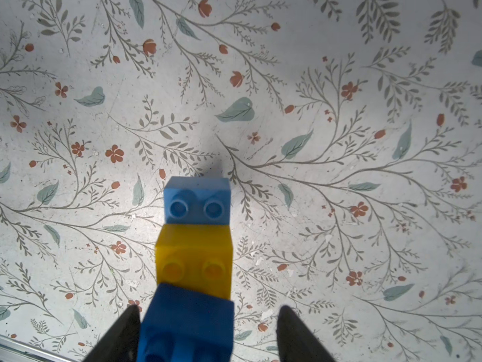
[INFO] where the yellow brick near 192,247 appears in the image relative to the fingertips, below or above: above
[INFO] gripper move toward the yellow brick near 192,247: left 0.8 centimetres, then up 2.8 centimetres, then forward 0.8 centimetres
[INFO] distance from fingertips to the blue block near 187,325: 2.0 centimetres
